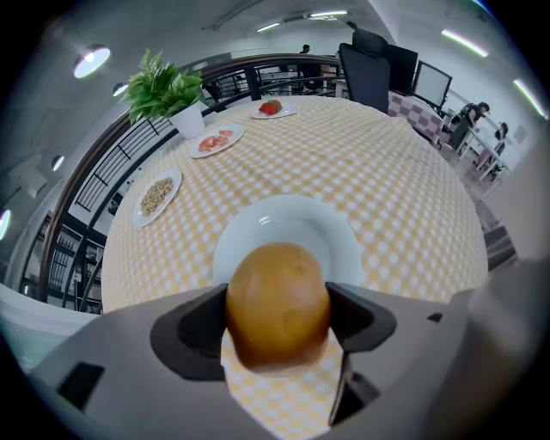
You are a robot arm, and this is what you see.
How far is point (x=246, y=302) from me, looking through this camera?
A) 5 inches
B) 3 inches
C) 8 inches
B
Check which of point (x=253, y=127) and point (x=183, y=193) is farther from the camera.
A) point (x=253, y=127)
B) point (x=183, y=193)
A
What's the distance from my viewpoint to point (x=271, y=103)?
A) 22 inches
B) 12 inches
B
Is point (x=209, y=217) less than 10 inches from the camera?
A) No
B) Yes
B
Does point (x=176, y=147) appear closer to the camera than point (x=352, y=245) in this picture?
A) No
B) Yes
A
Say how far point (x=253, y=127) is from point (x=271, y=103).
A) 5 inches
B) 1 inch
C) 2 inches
A
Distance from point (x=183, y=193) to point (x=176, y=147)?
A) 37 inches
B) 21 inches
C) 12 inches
C
